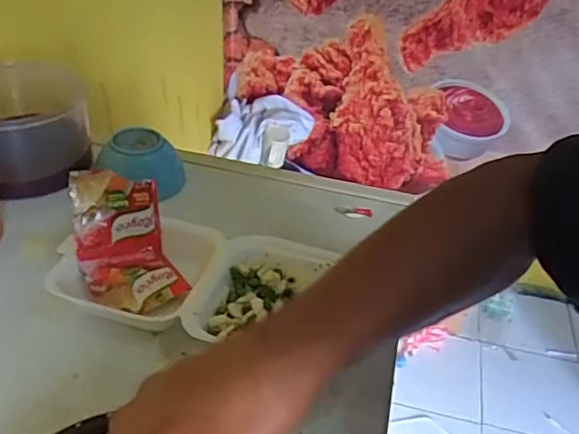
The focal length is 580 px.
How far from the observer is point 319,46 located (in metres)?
1.571

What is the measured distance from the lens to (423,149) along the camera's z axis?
1.670 metres

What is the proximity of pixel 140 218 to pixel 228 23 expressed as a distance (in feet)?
3.666

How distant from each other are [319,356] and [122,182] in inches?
12.68

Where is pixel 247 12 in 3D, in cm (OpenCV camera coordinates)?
(-11.0, -53.7, 152.6)

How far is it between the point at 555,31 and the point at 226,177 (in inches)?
45.95

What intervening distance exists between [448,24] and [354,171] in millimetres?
509

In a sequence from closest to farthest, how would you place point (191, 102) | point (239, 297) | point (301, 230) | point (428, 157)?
point (239, 297)
point (301, 230)
point (191, 102)
point (428, 157)

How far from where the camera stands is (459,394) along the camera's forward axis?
154.9 cm

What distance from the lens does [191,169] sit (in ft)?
2.207

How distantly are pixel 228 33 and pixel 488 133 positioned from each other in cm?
76.8

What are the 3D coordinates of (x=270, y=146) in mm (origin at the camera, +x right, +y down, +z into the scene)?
(-51, -189, 1570)

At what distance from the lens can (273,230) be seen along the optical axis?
0.628 meters

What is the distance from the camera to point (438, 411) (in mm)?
1513

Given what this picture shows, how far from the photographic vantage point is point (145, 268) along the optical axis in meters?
0.519

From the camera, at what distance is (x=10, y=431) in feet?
1.348

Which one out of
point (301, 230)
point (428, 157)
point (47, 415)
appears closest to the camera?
point (47, 415)

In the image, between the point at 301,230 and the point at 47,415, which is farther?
the point at 301,230

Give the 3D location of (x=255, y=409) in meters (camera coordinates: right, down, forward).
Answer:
(-0.015, 0.083, 0.251)

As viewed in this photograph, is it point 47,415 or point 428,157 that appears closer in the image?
point 47,415

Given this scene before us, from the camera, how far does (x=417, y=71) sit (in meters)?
1.554

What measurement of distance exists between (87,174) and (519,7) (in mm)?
1271

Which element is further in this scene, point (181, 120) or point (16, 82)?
point (181, 120)
